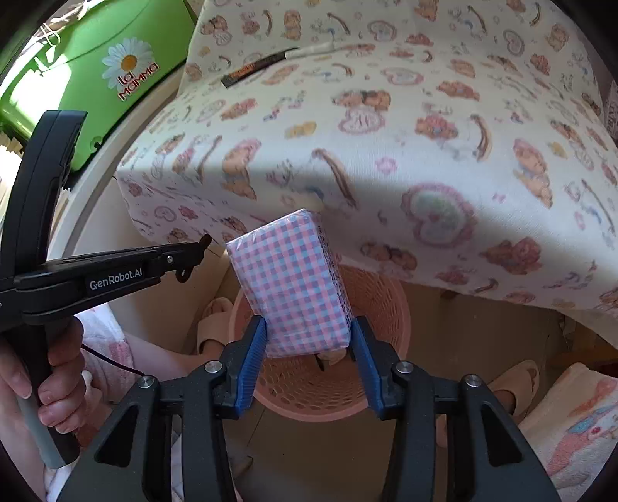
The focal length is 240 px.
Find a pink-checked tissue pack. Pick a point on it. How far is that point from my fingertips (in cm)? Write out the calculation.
Where the fingertips would meet: pixel (310, 325), depth: about 12.9 cm
Pink-checked tissue pack: pixel (284, 265), depth: about 11.3 cm
Forward = object depth - fingertip depth = 11.3 - 12.9 = -1.6 cm
Right of the fingertips: about -1.3 cm
Down from the fingertips: about -3.4 cm
Distance = sqrt(forward^2 + right^2 + down^2) = sqrt((-1.6)^2 + (-1.3)^2 + (-3.4)^2) = 4.0 cm
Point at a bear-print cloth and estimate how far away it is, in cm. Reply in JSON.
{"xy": [455, 159], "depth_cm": 8.7}
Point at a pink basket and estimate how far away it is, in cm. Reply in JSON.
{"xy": [292, 387], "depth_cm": 33.5}
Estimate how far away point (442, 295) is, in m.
0.435
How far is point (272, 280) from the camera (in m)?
0.116
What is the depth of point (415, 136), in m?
0.098
